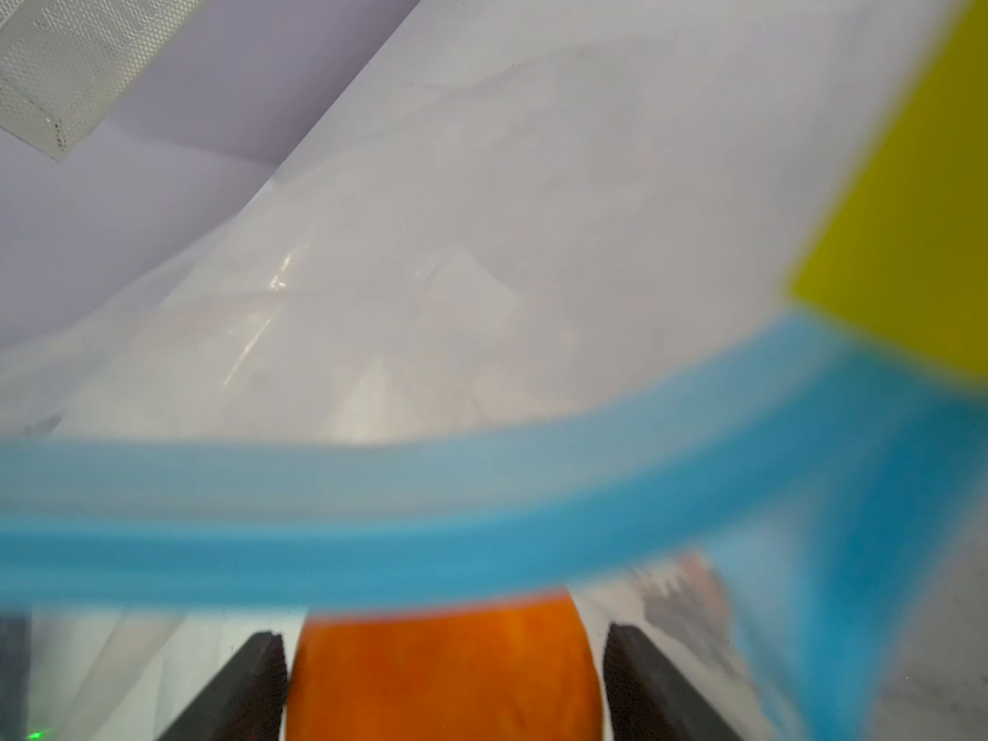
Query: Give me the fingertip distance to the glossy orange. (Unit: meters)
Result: 0.019 m.
